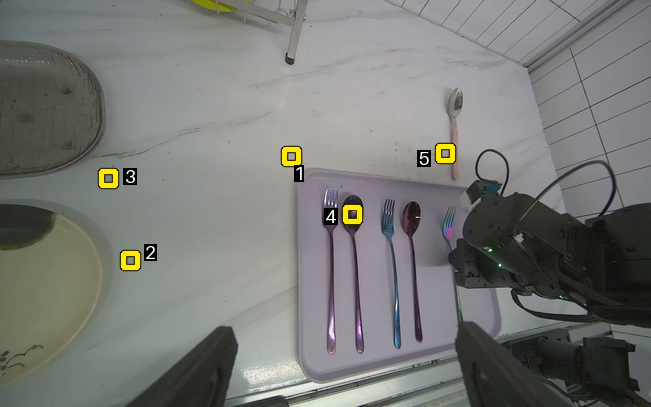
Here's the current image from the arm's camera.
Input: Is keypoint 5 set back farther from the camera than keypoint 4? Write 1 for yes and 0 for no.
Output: 1
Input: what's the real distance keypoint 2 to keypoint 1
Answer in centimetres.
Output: 22.9
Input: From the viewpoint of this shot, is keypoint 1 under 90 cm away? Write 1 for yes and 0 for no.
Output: 1
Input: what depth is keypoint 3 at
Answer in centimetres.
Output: 26.1
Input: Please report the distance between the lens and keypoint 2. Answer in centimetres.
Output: 25.2
